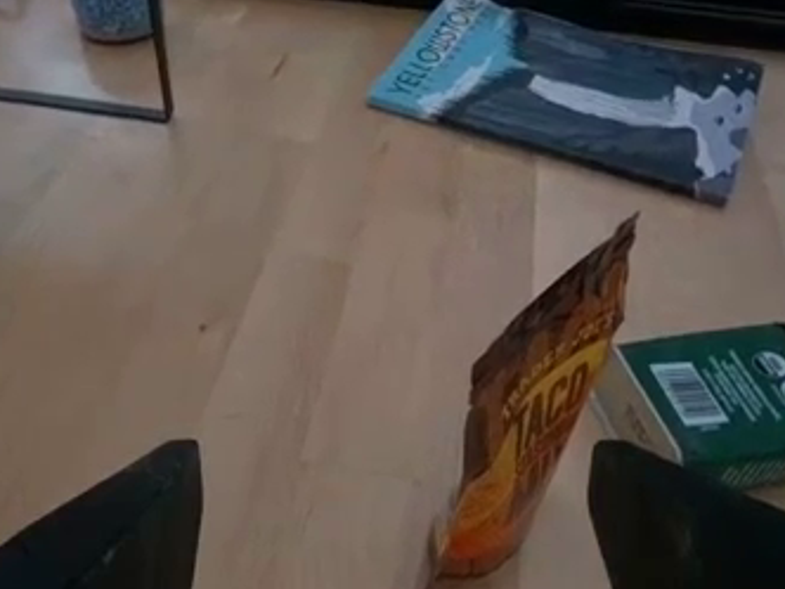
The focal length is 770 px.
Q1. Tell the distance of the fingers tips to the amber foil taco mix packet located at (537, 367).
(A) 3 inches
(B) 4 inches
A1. B

